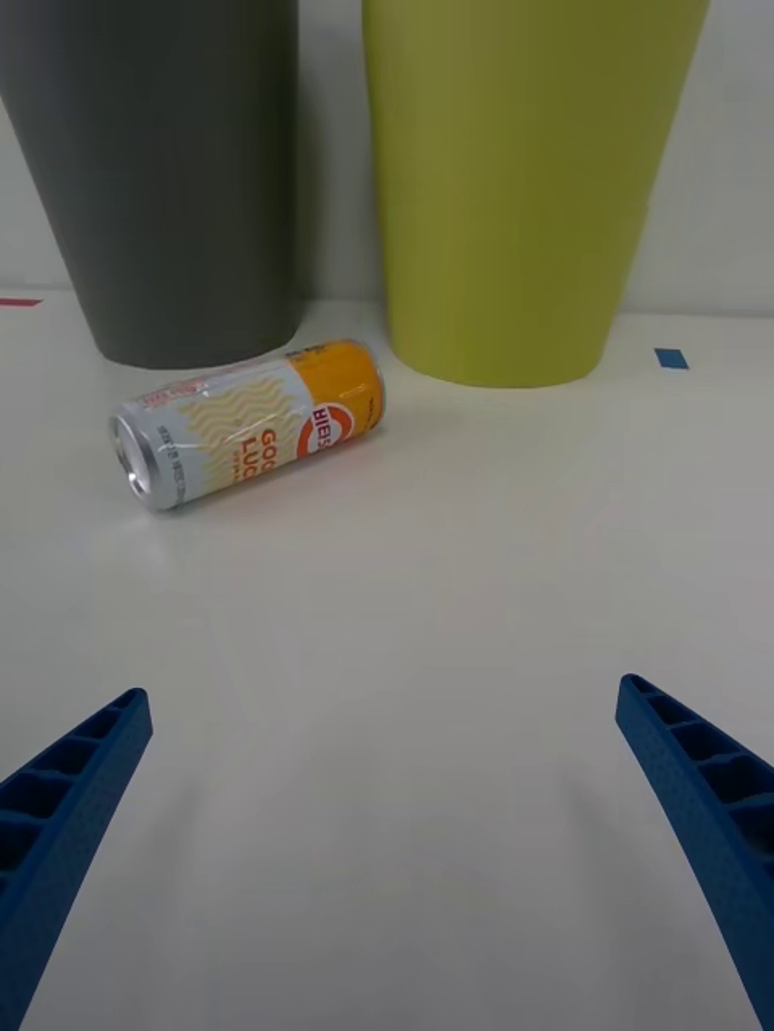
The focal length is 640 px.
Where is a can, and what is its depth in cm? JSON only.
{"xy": [173, 445], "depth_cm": 27.8}
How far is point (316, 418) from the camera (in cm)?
31.9
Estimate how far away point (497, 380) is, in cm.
41.6
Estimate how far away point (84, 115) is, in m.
0.346
